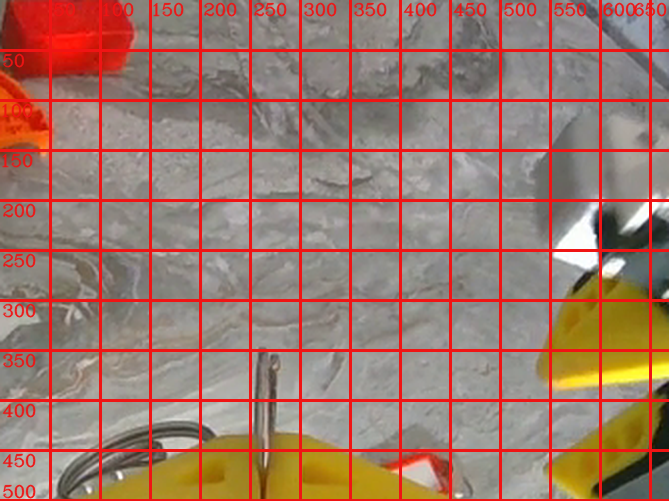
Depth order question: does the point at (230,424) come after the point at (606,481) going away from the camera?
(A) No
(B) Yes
B

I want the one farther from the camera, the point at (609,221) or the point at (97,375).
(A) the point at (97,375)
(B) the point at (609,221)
A

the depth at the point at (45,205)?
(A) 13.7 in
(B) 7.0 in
A

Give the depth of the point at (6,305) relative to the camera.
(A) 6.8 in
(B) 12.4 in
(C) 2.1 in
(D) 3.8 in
B

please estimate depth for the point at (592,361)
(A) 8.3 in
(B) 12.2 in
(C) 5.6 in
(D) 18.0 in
B

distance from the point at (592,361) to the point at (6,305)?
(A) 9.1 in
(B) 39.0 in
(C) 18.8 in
A

